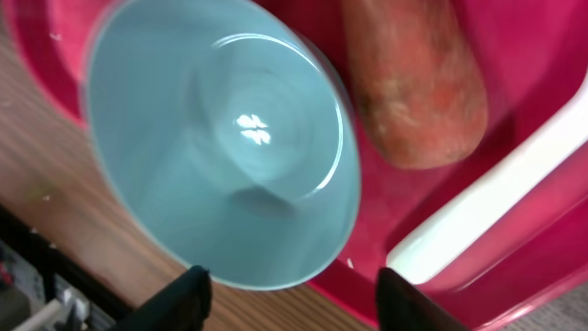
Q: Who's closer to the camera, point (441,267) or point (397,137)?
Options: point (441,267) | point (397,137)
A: point (397,137)
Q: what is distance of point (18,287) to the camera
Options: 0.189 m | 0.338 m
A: 0.338 m
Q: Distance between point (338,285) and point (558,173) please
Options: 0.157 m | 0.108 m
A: 0.108 m
